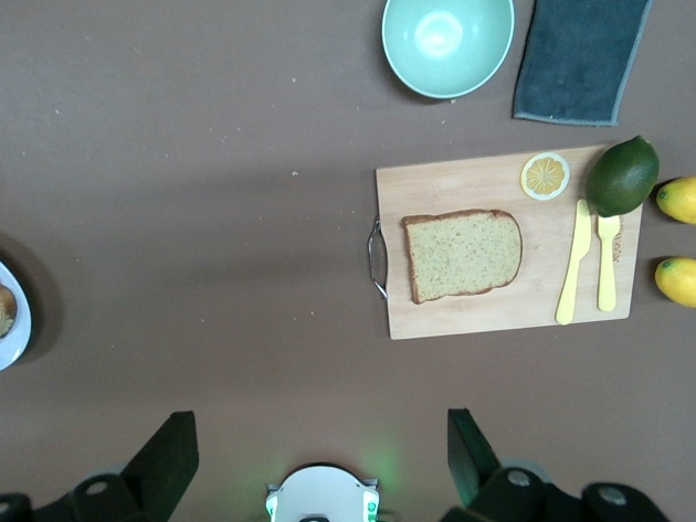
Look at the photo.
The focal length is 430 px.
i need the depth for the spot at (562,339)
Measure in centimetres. 60.5 centimetres.
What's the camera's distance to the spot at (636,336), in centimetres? 60.4 centimetres.
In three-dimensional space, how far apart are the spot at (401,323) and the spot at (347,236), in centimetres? 14.5 centimetres.
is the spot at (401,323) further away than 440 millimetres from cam Yep.
